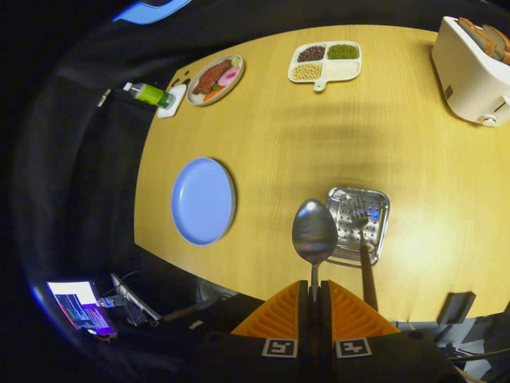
Query: Quick check: how far is the blue plate at (x=204, y=201) from the perforated metal cutlery holder at (x=357, y=223)? Answer in millimetres. Answer in a sentence.
Result: The actual distance between the blue plate at (x=204, y=201) and the perforated metal cutlery holder at (x=357, y=223) is close to 339 millimetres.
Query: How much extra depth does the blue plate at (x=204, y=201) have over the perforated metal cutlery holder at (x=357, y=223)? Answer in millimetres. Answer in a sentence.
Result: With the perforated metal cutlery holder at (x=357, y=223) set to zero depth, the blue plate at (x=204, y=201) sits at 209 millimetres.
Query: Does point (x=411, y=205) fall at a range of less than 100 millimetres from the camera? Yes or no?
Result: no
Query: How far away from the viewer does point (x=405, y=56) sit? Answer in millimetres. Answer in a sentence.
Result: Point (x=405, y=56) sits 264 millimetres from the camera.
Query: What depth would a depth sensor at the camera report for point (x=411, y=138)? Answer in millimetres. Answer in a sentence.
Result: The distance between the camera and point (x=411, y=138) comes out to 258 millimetres.
Query: Depth comparison between point (x=212, y=271) and point (x=406, y=141): which is farther? Answer in a sentence.
Result: In this photo, of point (x=212, y=271) and point (x=406, y=141), the more distant one is point (x=212, y=271).
